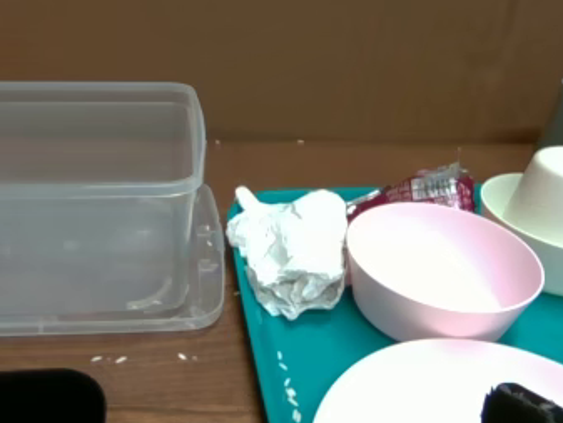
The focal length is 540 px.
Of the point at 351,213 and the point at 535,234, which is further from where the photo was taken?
the point at 351,213

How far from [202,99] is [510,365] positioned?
16.00 inches

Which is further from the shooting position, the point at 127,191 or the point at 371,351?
the point at 371,351

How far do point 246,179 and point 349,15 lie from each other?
0.202 meters

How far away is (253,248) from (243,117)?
271 mm

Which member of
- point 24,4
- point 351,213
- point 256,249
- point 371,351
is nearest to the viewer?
point 371,351

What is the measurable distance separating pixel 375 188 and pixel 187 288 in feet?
0.796

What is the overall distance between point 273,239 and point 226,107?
0.267m

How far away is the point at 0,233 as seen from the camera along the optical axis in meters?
0.291

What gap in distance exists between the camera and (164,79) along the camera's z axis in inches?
22.58

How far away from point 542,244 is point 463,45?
30.4 centimetres

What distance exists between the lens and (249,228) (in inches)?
15.24

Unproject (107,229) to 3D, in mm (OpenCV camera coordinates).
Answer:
(-97, 10, 294)

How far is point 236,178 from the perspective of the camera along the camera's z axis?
0.533 m

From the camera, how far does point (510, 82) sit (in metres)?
0.628

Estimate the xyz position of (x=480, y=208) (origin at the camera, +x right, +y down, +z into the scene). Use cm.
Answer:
(15.7, -0.3, 45.2)

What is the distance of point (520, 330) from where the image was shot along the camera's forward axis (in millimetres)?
366

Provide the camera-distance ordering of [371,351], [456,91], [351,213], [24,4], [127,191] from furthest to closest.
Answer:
[456,91] → [24,4] → [351,213] → [371,351] → [127,191]

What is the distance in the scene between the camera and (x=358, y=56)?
588 millimetres

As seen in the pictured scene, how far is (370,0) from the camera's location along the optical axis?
560mm

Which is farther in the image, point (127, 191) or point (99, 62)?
point (99, 62)

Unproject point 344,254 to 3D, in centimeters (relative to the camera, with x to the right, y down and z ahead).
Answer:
(4.1, 2.9, 37.0)

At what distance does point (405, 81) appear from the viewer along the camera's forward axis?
610mm
